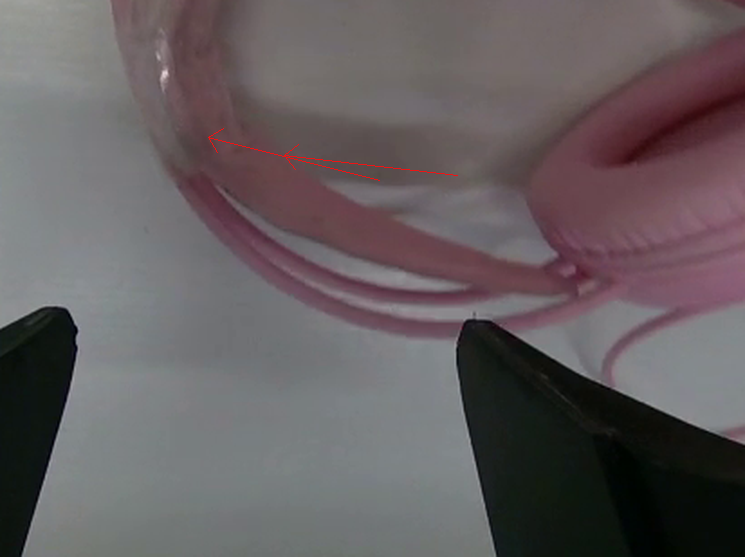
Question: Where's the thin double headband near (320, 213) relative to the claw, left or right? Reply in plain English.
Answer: Right for the thin double headband near (320, 213).

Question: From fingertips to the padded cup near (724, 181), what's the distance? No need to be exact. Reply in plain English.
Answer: The gap is 11 cm.

